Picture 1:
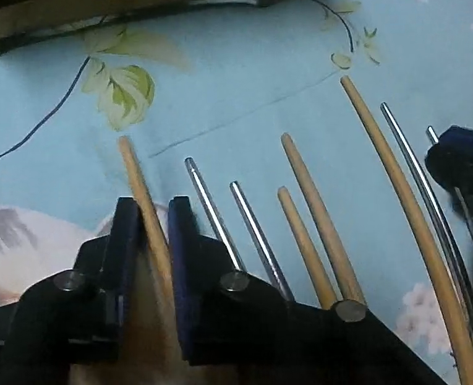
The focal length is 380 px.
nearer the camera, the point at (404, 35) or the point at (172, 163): point at (172, 163)
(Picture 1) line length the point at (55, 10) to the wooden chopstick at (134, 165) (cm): 7
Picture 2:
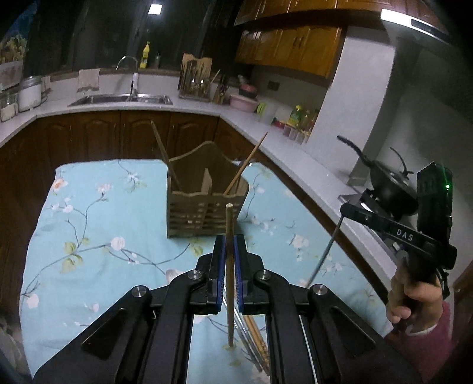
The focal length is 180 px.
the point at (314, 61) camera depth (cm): 75
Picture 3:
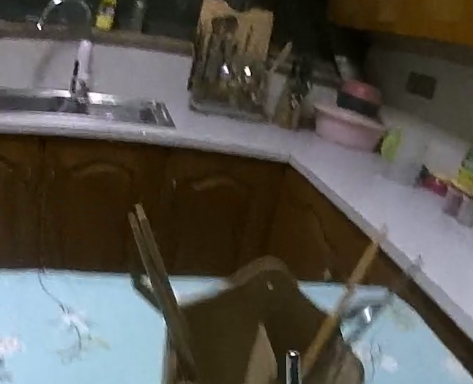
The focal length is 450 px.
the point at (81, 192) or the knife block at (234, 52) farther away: knife block at (234, 52)
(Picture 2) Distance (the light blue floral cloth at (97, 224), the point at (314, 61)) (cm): 122
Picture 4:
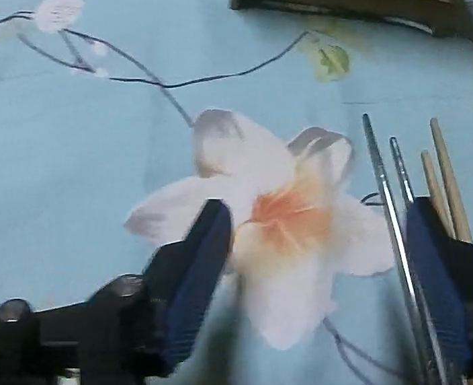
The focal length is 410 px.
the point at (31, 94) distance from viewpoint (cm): 19
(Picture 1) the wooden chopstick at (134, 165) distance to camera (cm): 13
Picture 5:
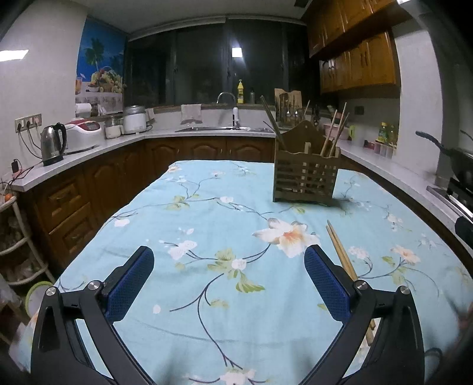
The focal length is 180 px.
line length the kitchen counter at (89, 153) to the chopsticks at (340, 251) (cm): 117
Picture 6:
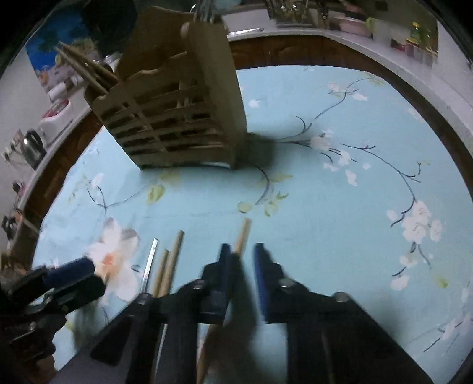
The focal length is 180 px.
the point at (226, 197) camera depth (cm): 16
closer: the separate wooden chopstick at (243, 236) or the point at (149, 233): separate wooden chopstick at (243, 236)
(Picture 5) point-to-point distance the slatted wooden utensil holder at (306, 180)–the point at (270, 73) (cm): 189
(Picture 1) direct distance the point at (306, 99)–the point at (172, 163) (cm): 6
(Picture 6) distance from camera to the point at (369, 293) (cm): 9
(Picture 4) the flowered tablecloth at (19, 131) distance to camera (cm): 18
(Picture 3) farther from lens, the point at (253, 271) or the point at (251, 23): point at (251, 23)
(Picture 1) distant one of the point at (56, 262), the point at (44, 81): point at (44, 81)
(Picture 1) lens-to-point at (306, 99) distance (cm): 16
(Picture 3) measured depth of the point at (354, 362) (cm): 32
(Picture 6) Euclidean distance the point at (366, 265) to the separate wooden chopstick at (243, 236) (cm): 9
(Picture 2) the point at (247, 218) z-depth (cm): 47
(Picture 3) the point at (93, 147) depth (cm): 122
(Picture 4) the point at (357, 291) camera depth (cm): 16
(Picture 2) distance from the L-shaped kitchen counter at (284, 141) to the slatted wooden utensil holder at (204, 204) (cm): 86
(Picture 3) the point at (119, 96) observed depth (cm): 168
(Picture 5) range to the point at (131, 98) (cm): 189
